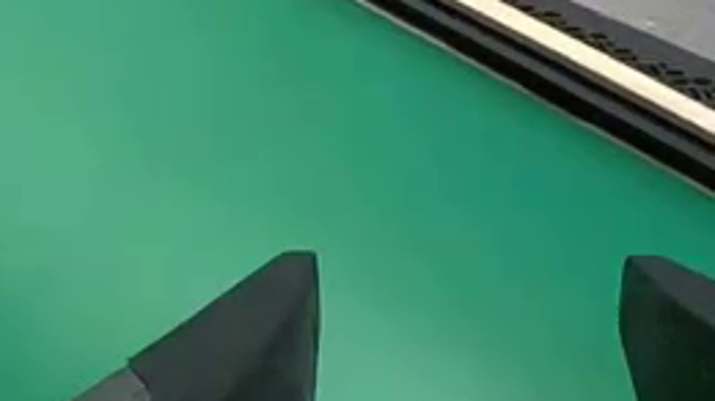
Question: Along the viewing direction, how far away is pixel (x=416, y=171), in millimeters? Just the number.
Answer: 483

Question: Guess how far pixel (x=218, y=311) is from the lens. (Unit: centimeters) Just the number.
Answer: 9

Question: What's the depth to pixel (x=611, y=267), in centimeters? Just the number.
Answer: 44

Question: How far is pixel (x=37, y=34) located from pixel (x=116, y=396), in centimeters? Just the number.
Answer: 55

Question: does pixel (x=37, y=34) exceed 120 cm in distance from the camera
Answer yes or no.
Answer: no

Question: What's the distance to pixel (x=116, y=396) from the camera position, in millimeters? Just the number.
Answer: 71

